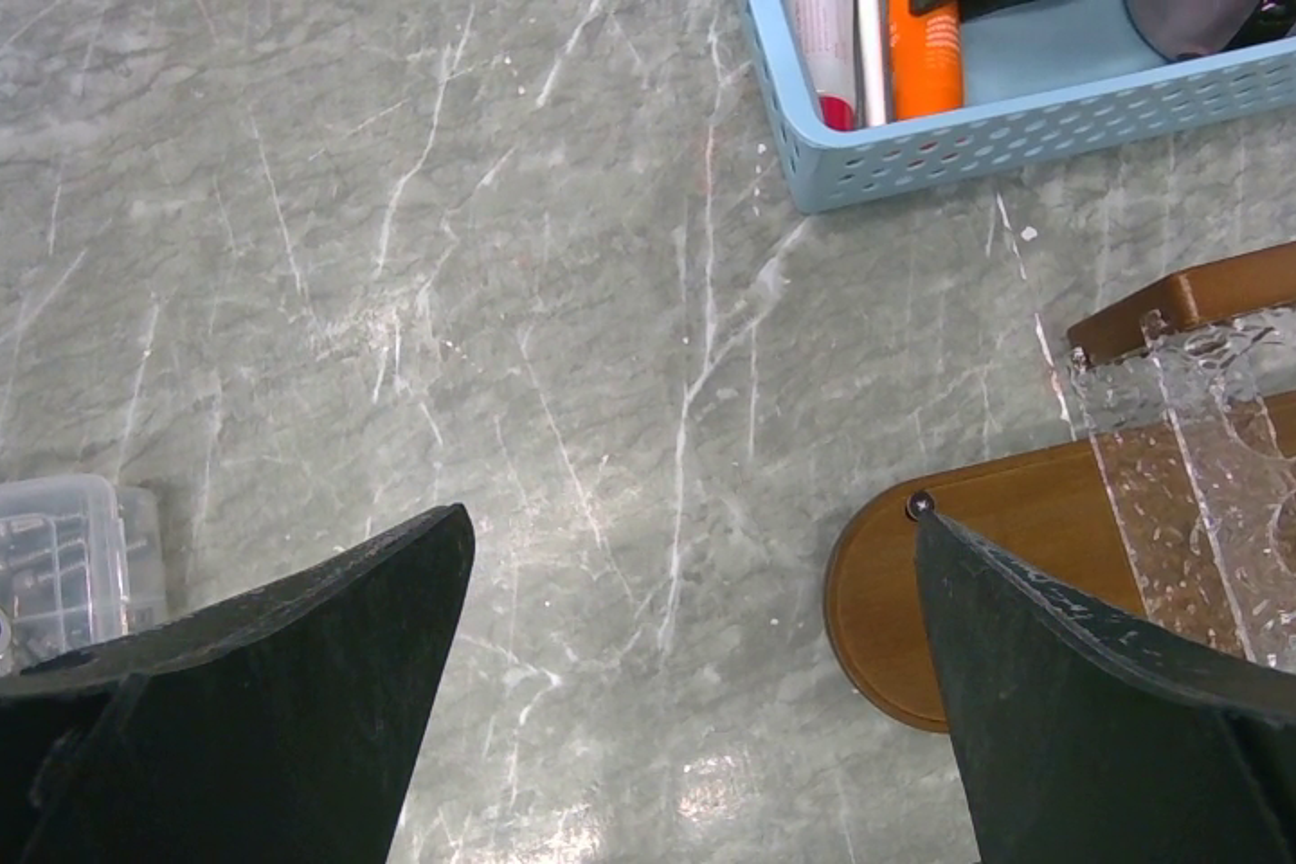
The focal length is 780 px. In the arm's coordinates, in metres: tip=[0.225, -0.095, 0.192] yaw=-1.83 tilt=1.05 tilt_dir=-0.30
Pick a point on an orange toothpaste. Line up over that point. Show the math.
Orange toothpaste: pixel (922, 35)
Spot straight below the gripper: (675, 548)
Error right in the picture ~ 0.101 m
Error up in the picture ~ 0.217 m
Picture right, in the arm's axes = (cos(yaw), sin(yaw)) = (cos(-1.83), sin(-1.83)) = (-0.256, -0.967)
Picture up, in the arm's axes = (-sin(yaw), cos(yaw)) = (0.967, -0.256)
Move = error right * picture right + error up * picture up = 0.101 * (-0.256, -0.967) + 0.217 * (0.967, -0.256) = (0.184, -0.153) m
Target = tip + move = (0.225, -0.095) + (0.184, -0.153) = (0.409, -0.248) m
Distance to move = sqrt(0.184**2 + (-0.153)**2) = 0.239 m
Lined up to begin with (within 0.02 m)? 0.239 >= 0.02, so no
